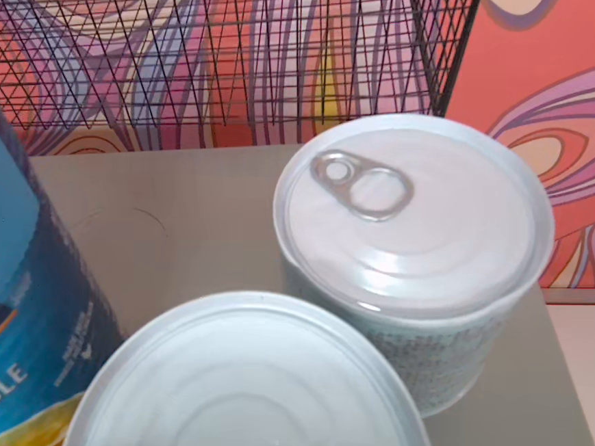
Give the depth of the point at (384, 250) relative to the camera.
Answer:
0.129 metres
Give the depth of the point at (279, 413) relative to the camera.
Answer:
0.088 metres
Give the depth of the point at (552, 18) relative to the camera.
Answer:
0.408 metres
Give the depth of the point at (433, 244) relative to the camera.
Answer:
0.130 metres
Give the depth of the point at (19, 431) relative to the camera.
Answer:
0.107 metres
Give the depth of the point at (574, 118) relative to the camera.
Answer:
0.471 metres
